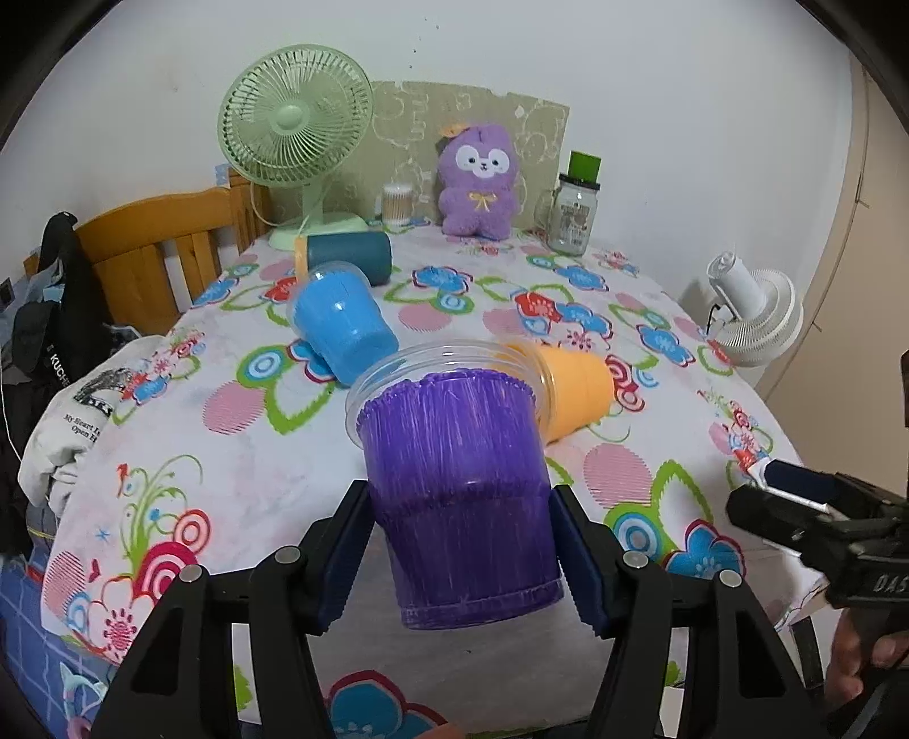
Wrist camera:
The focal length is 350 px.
1. Printing this photo line by line beginning at the top, would the purple cup at (x=453, y=447) start printing later than the purple plush toy?
yes
2. To widen the gap between the green fan and the orange cup at (x=579, y=378), which way in the picture should the green fan be slid, right or left?
left
3. If the arm slides the purple plush toy to the left in the image, does that move it away from or toward the green fan?
toward
4. Is this statement true or false: the purple plush toy is smaller than the purple cup at (x=453, y=447) in real life?
false
5. Is it a mistake to try to cover the purple cup at (x=453, y=447) with a cloth cut exactly to the outline of the purple plush toy?
no
